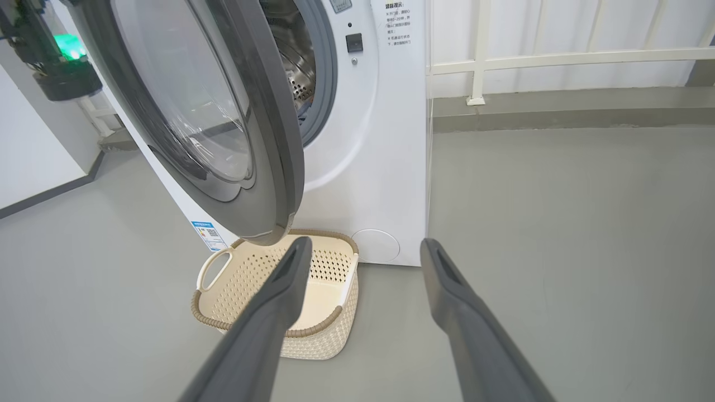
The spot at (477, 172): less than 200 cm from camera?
yes
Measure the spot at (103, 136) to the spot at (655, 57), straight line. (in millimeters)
~2616 mm
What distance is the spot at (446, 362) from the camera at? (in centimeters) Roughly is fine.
Roughly 43 cm from the viewpoint.
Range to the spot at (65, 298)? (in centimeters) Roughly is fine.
About 69 cm.
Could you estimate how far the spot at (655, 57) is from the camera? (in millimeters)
895 mm.
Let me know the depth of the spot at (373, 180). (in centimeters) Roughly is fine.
46 cm.
